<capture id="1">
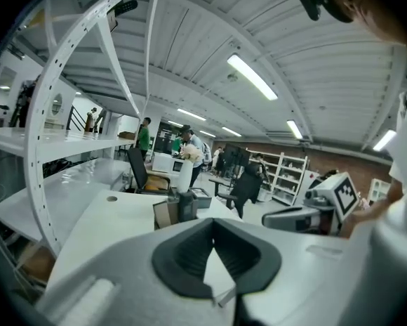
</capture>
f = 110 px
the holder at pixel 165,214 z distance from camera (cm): 28.5
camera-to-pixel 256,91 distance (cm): 214.7
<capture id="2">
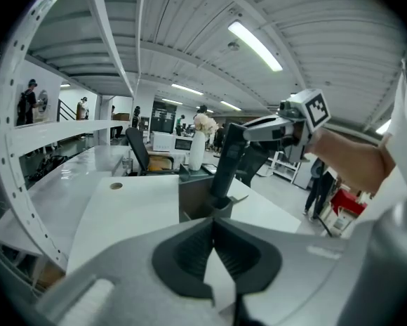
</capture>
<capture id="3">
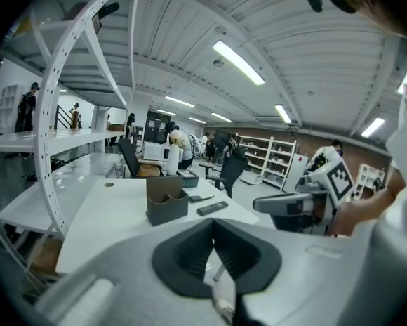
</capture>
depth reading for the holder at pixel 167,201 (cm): 36.7
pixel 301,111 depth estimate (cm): 249.6
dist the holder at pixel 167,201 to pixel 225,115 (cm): 549.0
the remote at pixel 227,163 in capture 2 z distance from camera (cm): 24.0
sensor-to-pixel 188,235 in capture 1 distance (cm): 7.0
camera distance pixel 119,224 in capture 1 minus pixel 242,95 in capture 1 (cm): -218.2
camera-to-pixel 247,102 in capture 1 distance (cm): 276.1
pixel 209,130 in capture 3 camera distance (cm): 557.5
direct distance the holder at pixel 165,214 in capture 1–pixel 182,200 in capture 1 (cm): 6.3
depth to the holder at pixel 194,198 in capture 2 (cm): 25.9
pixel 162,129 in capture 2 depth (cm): 501.0
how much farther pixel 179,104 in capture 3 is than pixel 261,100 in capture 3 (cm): 196.8
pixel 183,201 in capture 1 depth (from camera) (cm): 31.7
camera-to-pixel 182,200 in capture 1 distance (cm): 31.7
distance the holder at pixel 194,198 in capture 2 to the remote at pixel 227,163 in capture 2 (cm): 11.9
